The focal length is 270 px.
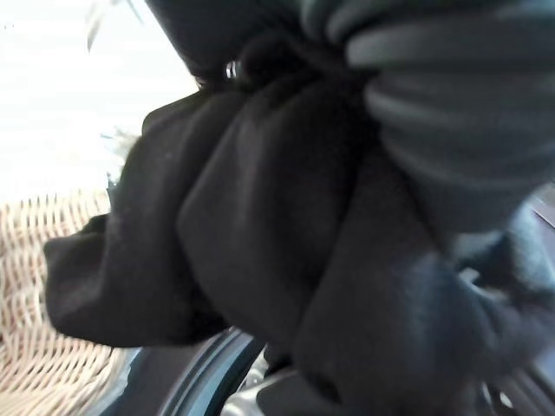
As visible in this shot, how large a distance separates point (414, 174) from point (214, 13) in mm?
63

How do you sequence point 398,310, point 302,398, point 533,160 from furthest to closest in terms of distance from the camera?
point 302,398
point 398,310
point 533,160

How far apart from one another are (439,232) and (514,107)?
3.7cm

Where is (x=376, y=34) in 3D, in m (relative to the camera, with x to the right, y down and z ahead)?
(0.018, -0.038, 0.053)

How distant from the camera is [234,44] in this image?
71 millimetres

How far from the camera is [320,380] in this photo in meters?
0.078

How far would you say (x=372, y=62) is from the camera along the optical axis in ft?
0.184

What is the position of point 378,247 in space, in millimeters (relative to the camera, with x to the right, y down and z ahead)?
(25, 6, 72)

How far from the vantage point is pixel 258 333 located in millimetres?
79

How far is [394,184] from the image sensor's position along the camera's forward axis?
0.073 metres

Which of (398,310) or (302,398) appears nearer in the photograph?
(398,310)

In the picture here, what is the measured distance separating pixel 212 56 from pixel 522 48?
0.069m

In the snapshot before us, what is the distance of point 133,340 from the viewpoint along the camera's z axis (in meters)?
0.083

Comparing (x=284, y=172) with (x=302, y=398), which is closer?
(x=284, y=172)

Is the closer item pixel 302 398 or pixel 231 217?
pixel 231 217

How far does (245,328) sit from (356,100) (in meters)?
0.070

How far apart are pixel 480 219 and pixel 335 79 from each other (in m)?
0.048

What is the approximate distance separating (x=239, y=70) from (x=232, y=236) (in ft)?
0.158

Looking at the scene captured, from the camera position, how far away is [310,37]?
0.064 m

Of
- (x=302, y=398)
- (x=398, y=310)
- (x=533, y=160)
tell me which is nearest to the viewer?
(x=533, y=160)

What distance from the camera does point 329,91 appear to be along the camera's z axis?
0.069 meters

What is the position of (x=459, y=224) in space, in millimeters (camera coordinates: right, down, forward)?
(42, 0, 65)

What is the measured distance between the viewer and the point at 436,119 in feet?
0.179
